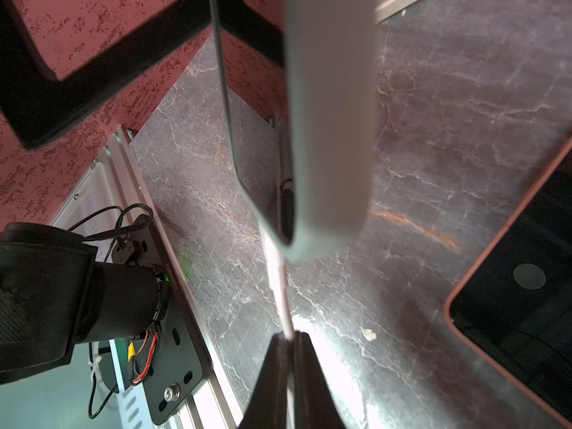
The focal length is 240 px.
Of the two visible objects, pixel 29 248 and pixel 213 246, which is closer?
pixel 29 248

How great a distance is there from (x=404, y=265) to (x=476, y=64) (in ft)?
0.480

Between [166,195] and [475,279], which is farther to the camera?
[166,195]

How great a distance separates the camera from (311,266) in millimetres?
191

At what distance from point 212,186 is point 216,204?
0.024 meters

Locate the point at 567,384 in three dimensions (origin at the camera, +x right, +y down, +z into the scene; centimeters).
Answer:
(13.0, 7.3, 11.1)

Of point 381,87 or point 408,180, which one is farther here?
point 381,87

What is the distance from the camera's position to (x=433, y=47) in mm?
190

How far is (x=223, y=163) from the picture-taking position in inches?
10.67

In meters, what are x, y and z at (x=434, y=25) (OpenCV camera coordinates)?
(0.123, -0.145, 0.195)

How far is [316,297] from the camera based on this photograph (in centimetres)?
18.3

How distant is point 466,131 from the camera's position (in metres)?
0.163

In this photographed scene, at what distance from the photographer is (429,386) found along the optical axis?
0.139 m

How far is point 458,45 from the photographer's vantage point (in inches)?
7.16

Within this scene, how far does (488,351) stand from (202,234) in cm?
24.0

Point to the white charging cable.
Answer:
[278, 283]

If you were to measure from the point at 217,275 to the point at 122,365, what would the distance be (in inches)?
5.90

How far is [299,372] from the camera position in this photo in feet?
0.242
